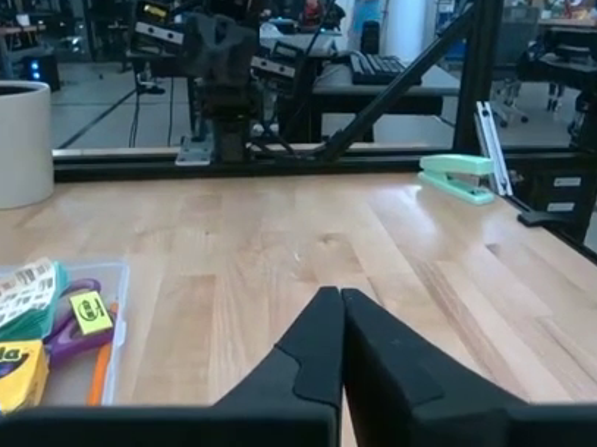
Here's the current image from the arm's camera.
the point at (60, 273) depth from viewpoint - 368 mm
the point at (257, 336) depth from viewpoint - 366 mm
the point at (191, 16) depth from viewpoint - 479 mm
